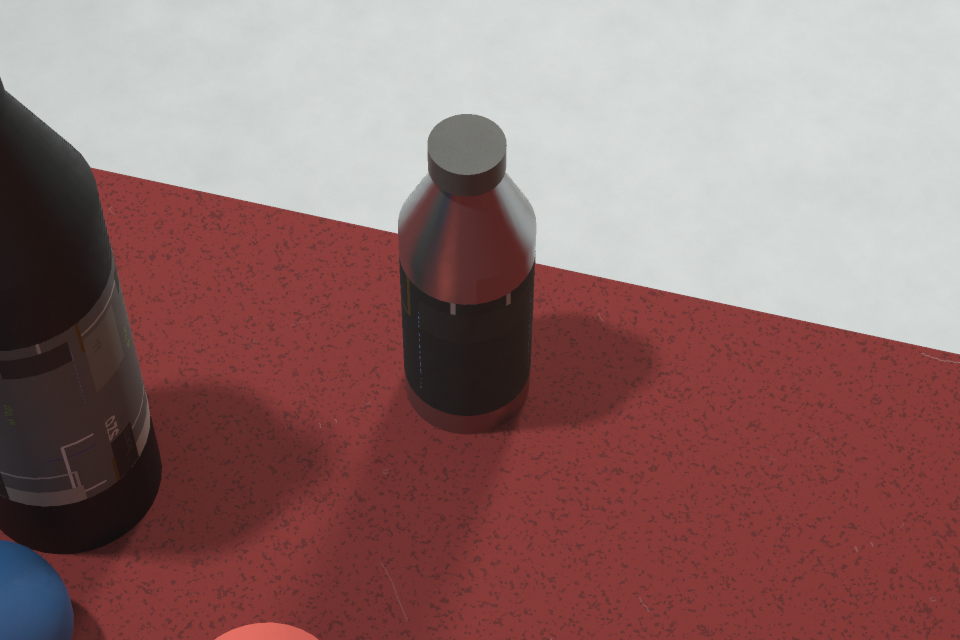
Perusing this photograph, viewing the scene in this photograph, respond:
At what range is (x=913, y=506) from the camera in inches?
34.23

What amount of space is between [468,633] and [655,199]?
1053 millimetres

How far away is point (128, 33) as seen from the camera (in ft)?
6.437

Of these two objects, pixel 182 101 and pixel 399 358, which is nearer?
pixel 399 358

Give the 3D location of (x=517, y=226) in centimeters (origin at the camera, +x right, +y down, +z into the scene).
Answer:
(1.5, -3.6, 79.8)

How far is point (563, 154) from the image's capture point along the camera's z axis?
6.160ft

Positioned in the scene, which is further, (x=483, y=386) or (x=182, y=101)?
(x=182, y=101)

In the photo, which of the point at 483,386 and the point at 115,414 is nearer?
the point at 115,414

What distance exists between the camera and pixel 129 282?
936 millimetres

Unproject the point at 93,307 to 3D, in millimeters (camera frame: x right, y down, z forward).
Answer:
(-140, -5, 744)

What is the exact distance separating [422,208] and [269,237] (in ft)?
0.575

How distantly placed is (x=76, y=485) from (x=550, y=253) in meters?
1.031

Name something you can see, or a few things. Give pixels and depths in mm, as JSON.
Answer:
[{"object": "bottle", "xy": [467, 281], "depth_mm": 798}]

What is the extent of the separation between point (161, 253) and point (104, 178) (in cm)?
5.4

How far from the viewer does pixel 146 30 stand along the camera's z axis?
196.4cm

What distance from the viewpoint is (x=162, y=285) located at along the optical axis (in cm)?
93.5

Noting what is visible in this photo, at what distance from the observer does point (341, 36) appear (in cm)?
196.1

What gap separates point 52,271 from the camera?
2.328ft
